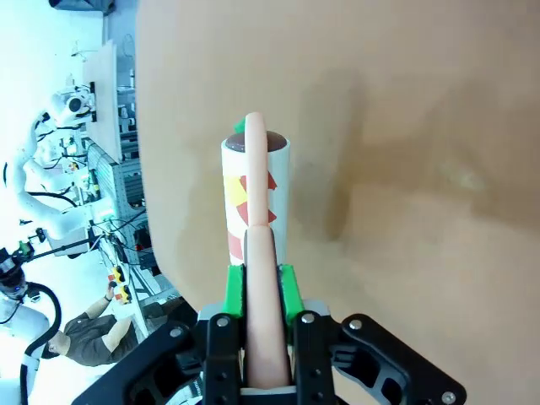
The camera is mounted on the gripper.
In this picture, how far from the camera is pixel (416, 240)?

0.195 m

Estimate how far from the lens pixel (363, 244) is.

0.232 m

Depth to pixel (166, 340), please.

0.100 m

When you look at this photo, can you tell me which of the two, pixel (99, 105) or pixel (261, 195), is positioned farther away from the camera that took it?

Pixel (99, 105)

How far away from the viewer does pixel (82, 281) sit?

3.532 m

What's the camera depth reading for pixel (238, 98)?

0.306 m

Say how far pixel (416, 240) is from pixel (261, 195).

0.112 m

How far from pixel (363, 244) is pixel (82, 281)?

4.335 m

